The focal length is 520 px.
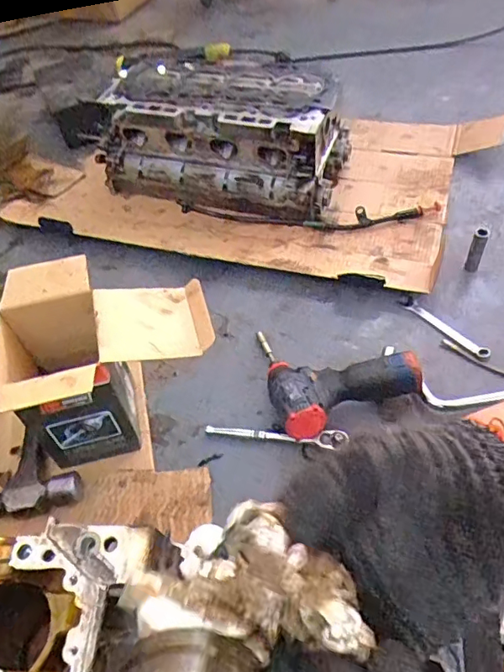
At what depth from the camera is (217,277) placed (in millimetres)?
906

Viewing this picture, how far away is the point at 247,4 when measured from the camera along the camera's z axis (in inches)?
69.73

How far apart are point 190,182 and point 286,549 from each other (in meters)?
0.96

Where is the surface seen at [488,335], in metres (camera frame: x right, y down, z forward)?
(0.362, -0.001, 0.804)

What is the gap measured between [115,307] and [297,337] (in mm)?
319

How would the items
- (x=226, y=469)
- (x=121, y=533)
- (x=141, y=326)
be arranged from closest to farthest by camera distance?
(x=121, y=533) < (x=141, y=326) < (x=226, y=469)

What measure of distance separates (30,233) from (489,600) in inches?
40.88

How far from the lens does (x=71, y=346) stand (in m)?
0.70

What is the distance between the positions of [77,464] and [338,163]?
0.76m

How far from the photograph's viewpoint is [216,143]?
980 mm

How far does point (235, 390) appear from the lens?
794mm

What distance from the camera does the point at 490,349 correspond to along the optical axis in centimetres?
77.8

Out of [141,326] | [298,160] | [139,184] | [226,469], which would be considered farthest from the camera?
[139,184]

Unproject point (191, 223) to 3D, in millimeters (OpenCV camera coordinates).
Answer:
(-117, -220, 1021)

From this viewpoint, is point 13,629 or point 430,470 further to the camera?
point 13,629

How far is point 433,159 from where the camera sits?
1.09 m

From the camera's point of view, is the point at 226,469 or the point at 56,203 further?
the point at 56,203

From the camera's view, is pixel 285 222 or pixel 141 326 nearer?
pixel 141 326

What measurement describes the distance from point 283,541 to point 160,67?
3.679 ft

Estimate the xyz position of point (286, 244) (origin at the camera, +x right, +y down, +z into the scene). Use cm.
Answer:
(6.4, -16.7, 96.2)

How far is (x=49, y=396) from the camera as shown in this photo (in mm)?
530

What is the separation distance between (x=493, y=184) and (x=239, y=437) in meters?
0.71

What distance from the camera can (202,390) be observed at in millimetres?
799
